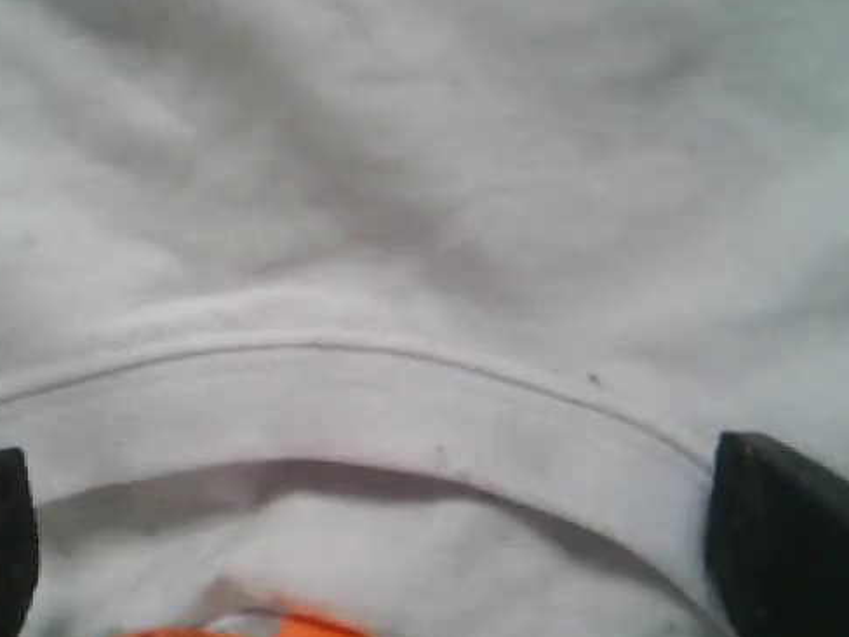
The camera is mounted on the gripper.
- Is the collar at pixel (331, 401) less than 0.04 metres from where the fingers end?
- yes
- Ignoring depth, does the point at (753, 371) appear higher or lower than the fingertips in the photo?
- higher
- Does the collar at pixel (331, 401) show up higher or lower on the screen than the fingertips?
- higher
